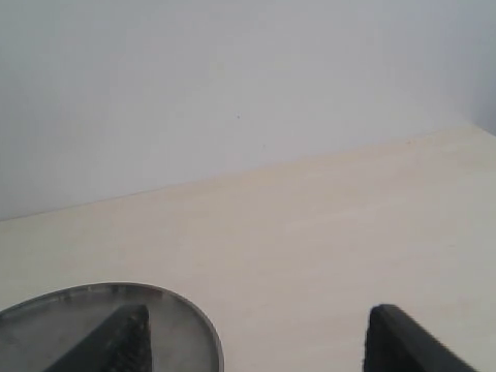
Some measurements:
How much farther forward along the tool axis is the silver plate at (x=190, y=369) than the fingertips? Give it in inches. 8.7
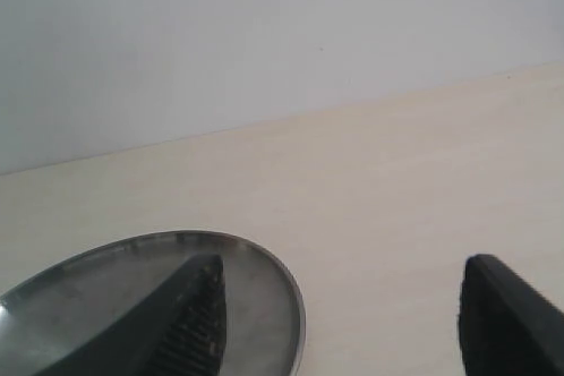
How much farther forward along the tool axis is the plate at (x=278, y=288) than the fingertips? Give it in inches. 9.8
